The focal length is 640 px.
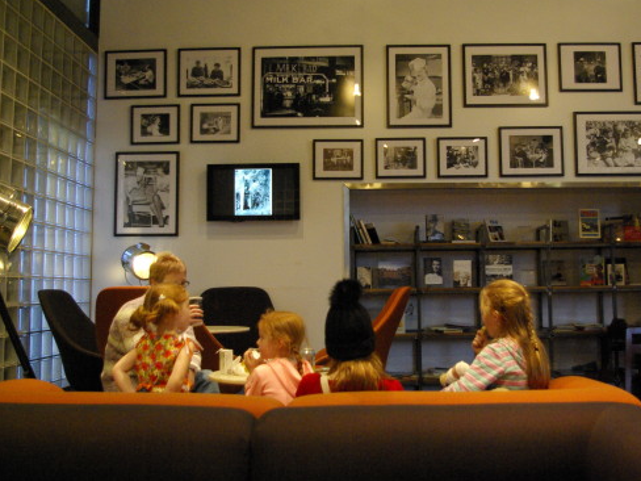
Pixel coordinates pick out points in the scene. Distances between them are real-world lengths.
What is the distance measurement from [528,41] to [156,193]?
378 centimetres

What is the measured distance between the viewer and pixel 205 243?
598 cm

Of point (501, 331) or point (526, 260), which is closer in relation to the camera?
point (501, 331)

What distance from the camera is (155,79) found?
242 inches

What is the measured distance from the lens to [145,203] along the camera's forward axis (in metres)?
6.06

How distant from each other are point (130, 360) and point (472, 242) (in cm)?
384

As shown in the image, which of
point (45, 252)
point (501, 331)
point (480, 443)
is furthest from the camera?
point (45, 252)

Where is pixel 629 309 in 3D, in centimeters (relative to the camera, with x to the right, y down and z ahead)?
(305, 68, 615)

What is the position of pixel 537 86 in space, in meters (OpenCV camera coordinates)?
(2.05, -1.45, 5.85)

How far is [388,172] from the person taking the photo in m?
5.88

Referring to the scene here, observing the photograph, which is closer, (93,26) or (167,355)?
(167,355)

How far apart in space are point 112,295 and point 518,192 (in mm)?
3939

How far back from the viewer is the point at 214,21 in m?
6.14

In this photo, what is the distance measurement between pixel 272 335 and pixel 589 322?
4.51m

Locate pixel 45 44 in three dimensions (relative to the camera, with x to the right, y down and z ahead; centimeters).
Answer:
(-220, -158, 526)

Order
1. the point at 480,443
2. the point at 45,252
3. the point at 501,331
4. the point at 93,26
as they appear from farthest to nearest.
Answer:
the point at 93,26 → the point at 45,252 → the point at 501,331 → the point at 480,443

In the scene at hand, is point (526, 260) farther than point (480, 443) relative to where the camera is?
Yes

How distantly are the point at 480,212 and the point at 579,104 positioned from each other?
4.53ft

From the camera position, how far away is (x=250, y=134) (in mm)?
6015

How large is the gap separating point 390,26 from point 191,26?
1.91 metres

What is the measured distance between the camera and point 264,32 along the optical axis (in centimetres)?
608

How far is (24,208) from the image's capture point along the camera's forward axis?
3974 millimetres

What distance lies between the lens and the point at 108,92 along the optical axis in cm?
617
